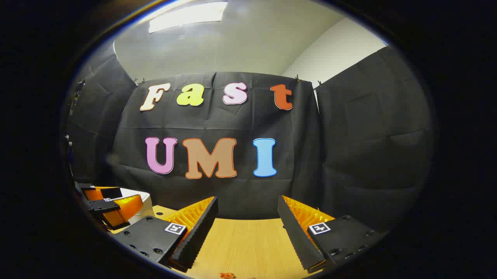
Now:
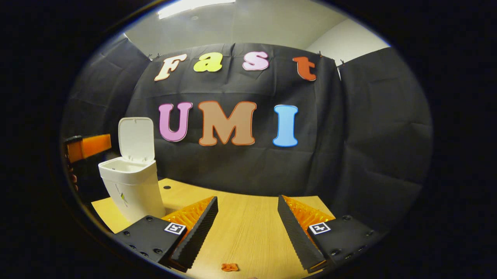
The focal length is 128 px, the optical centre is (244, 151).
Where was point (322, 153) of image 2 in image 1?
[301, 178]
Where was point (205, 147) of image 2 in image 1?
[191, 180]
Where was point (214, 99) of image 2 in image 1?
[197, 136]
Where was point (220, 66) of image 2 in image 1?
[202, 99]
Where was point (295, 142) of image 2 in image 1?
[274, 171]
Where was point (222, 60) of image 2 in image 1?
[204, 93]
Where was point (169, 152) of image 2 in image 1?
[158, 183]
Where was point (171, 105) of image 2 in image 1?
[156, 139]
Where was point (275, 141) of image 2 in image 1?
[255, 172]
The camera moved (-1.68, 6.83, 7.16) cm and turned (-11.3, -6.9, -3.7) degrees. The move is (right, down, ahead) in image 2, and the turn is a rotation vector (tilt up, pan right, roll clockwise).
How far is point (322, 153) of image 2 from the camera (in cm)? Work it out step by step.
In image 1: (301, 178)
Lens distortion: too large to triangulate
Estimated depth ≈ 70.4 cm
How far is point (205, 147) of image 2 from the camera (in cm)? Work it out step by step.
In image 1: (191, 180)
Lens distortion: too large to triangulate
Estimated depth ≈ 78.6 cm
